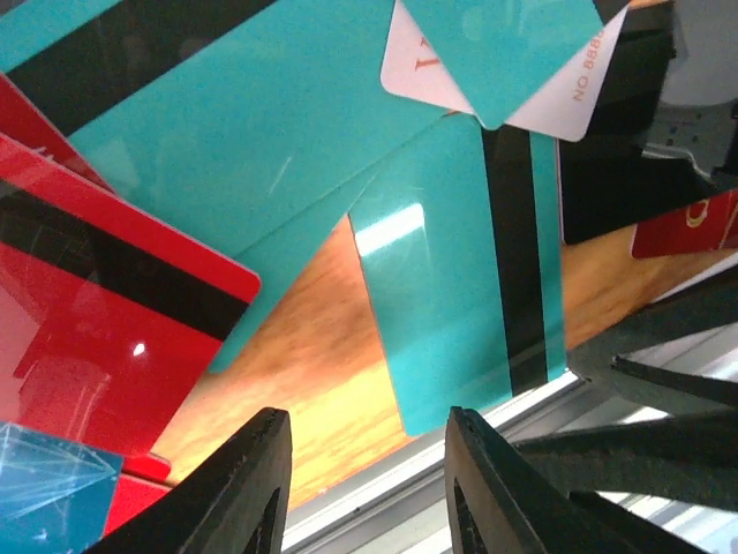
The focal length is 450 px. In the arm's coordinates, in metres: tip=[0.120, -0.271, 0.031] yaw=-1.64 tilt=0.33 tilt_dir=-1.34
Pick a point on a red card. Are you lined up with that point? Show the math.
Red card: at (698, 227)
Where the gripper would land: (340, 374)
Error right in the picture ≈ 0.109 m
Error up in the picture ≈ 0.033 m
Picture right, in the arm's axes = (cos(yaw), sin(yaw)) = (cos(-1.64), sin(-1.64)) = (-0.069, -0.998)
Picture up, in the arm's axes = (-sin(yaw), cos(yaw)) = (0.998, -0.069)
Move = error right × picture right + error up × picture up = 0.109 × (-0.069, -0.998) + 0.033 × (0.998, -0.069) = (0.025, -0.111) m
Target = tip + move = (0.120, -0.271) + (0.025, -0.111) = (0.145, -0.382) m
Distance to move = √(0.025² + (-0.111)²) = 0.114 m
Lined up (within 0.02 m)? 0.114 ≥ 0.02, so no
